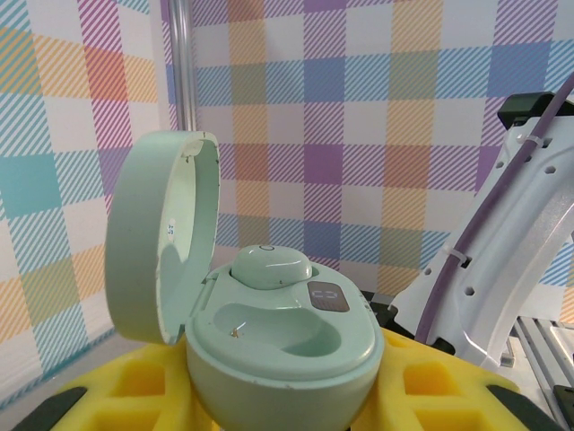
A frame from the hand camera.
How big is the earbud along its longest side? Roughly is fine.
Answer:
My estimate is 2 cm.
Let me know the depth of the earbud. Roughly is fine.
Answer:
About 9 cm from the camera.
